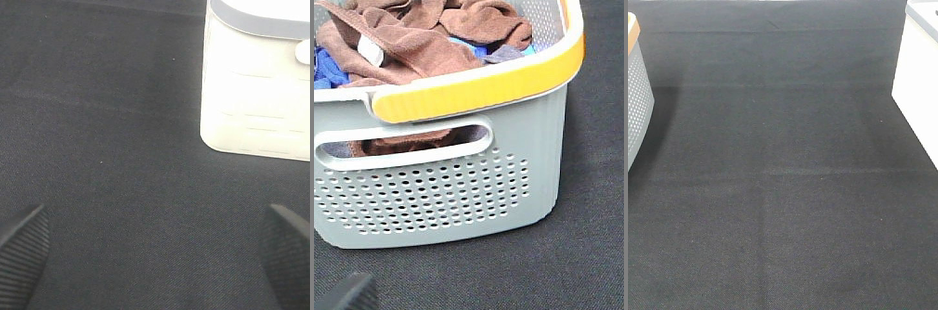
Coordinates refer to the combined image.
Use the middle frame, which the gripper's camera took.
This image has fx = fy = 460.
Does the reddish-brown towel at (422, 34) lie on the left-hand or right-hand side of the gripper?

Left.

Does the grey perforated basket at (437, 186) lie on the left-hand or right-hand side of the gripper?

Left.

